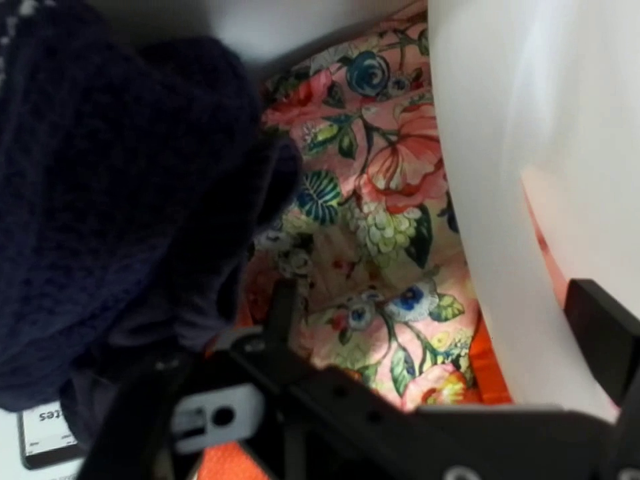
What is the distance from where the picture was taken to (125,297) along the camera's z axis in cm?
22.5

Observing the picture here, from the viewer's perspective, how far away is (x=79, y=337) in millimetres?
238

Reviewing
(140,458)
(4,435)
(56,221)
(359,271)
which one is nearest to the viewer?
(140,458)

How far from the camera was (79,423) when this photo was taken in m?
0.281

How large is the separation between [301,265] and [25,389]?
187 mm

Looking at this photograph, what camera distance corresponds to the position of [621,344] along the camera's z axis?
0.125 meters

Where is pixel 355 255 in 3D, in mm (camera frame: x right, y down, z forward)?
(16, 7, 219)

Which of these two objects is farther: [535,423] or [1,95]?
[1,95]

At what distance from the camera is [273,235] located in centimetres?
23.9

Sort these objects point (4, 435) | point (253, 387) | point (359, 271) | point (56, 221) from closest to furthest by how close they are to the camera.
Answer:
point (253, 387) → point (56, 221) → point (359, 271) → point (4, 435)

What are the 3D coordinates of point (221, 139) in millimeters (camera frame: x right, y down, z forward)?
(-29, -30, 147)

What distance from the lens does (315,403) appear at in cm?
8.8

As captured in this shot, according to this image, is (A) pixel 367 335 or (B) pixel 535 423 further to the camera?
(A) pixel 367 335

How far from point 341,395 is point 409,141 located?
0.139 m

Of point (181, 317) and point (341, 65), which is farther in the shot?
point (341, 65)

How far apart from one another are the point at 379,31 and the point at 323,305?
129 millimetres

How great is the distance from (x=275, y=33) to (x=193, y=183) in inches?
4.01

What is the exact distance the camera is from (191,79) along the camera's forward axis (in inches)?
6.31

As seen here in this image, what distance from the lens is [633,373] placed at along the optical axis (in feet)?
0.401

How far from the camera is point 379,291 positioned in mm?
199

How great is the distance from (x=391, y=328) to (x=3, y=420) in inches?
26.70

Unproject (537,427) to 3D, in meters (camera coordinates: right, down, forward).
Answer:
(0.041, 0.035, 0.090)

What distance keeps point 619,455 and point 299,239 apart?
0.175 m
